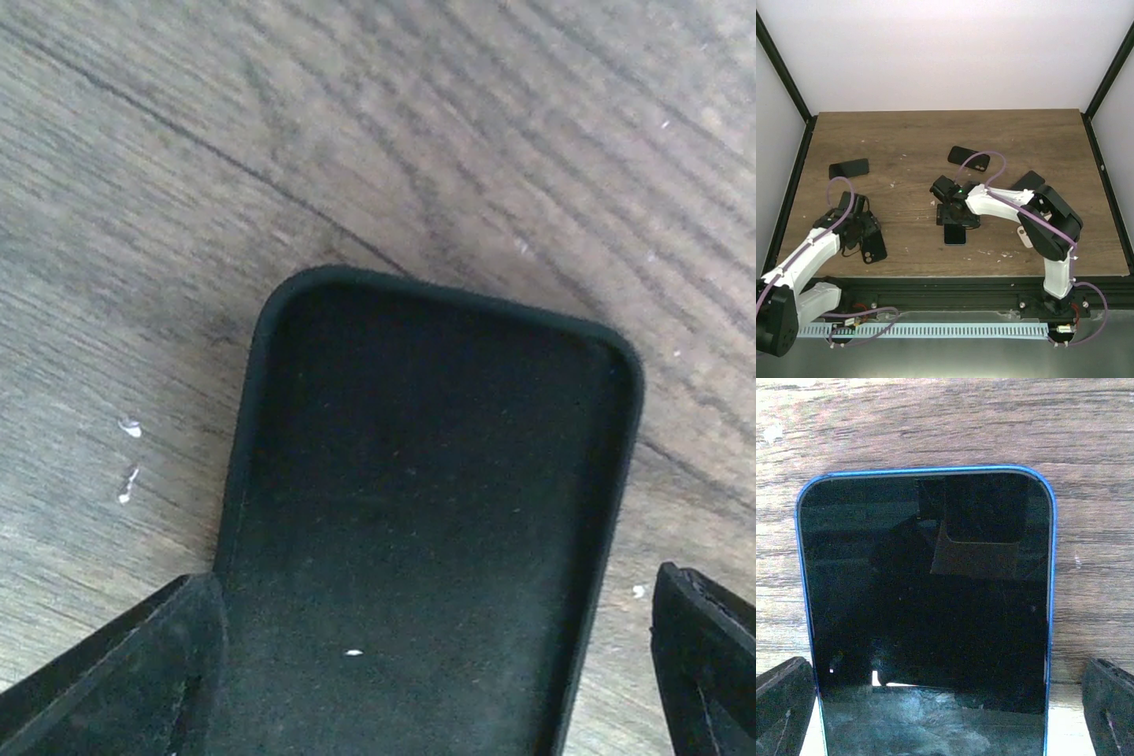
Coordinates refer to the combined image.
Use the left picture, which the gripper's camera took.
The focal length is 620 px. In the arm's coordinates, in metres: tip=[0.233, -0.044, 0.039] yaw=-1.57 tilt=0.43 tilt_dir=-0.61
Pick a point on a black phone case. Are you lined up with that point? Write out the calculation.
Black phone case: pixel (429, 520)
Going straight down, the gripper lands at: (399, 541)
Gap right in the picture ≈ 0.006 m
Gap up in the picture ≈ 0.004 m
Picture right, in the arm's axes = (cos(yaw), sin(yaw)) = (cos(-1.57), sin(-1.57)) = (0.001, -1.000)
Picture up, in the arm's axes = (-sin(yaw), cos(yaw)) = (1.000, 0.001)
Move = gap right * picture right + gap up * picture up = 0.006 * (0.001, -1.000) + 0.004 * (1.000, 0.001) = (0.004, -0.006) m
Goal = tip + move = (0.233, -0.044) + (0.004, -0.006) = (0.237, -0.050) m
Length of the move = sqrt(0.004^2 + (-0.006)^2) = 0.007 m
Lined up (within 0.02 m)? 0.007 < 0.02, so yes
